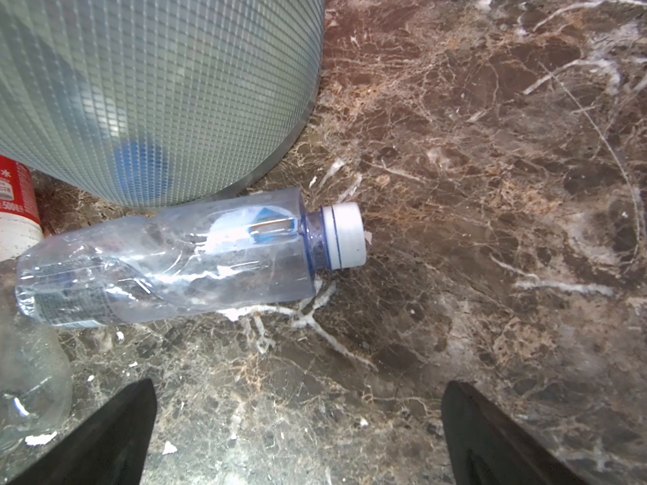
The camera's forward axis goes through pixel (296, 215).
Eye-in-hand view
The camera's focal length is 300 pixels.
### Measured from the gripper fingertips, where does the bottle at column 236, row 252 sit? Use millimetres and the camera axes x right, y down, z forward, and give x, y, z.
[-27, -40, 44]

